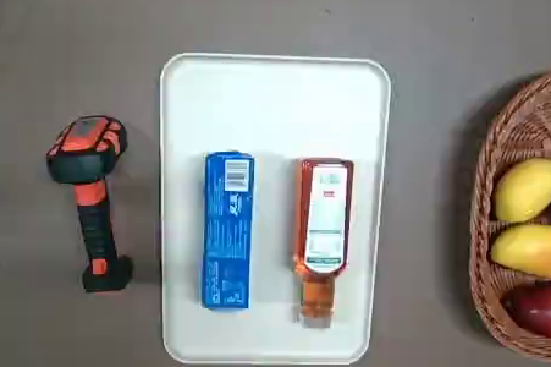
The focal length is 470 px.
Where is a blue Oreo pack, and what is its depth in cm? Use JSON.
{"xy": [229, 187], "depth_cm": 51.4}
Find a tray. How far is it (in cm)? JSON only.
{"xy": [282, 110], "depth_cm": 55.2}
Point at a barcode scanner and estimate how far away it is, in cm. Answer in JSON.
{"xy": [84, 154], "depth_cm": 46.7}
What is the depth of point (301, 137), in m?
0.559
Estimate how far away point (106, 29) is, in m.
0.527
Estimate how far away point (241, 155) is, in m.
0.509
